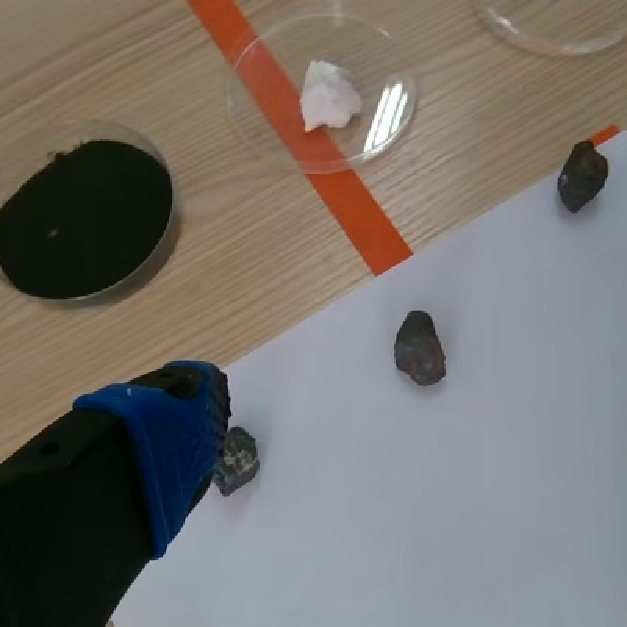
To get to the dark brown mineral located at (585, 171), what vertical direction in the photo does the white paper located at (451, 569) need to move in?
up
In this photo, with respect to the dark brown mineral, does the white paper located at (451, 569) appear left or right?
left
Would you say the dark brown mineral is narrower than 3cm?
yes
